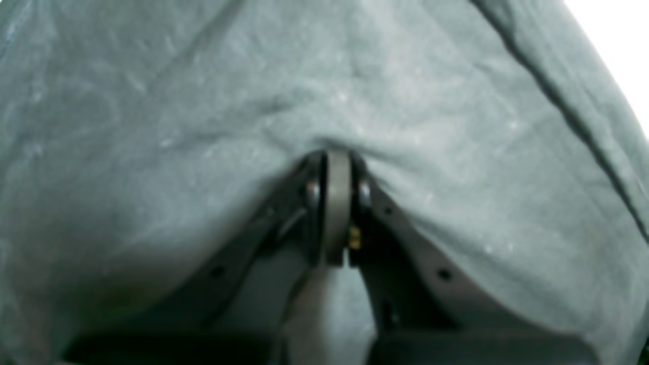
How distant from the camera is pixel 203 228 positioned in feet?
0.37

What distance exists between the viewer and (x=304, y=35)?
11.2 cm

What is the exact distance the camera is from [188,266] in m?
0.11

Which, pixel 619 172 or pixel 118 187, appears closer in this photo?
pixel 118 187

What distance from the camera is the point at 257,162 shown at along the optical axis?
0.12 meters

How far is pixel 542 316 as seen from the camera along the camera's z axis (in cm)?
15.1

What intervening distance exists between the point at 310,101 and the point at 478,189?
0.304ft

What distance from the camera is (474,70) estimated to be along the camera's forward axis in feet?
0.43

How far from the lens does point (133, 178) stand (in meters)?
0.10

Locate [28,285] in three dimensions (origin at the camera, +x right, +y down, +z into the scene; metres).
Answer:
(-0.112, 0.037, 0.100)

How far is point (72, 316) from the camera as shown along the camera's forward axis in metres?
0.10

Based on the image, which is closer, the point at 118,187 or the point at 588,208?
the point at 118,187

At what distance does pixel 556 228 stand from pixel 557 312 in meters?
0.05

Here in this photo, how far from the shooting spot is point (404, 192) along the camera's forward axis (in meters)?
0.13

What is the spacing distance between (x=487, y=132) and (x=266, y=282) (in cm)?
12.4

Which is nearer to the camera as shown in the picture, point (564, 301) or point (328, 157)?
point (328, 157)

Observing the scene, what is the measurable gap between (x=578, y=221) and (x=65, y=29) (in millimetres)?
249

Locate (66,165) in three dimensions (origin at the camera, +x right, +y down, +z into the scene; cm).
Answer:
(-9.7, -0.7, 9.9)

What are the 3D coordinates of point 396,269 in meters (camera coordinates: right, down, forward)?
(0.018, 0.023, 0.074)

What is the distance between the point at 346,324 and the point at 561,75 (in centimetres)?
15.9

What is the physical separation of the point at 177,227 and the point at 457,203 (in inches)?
4.97
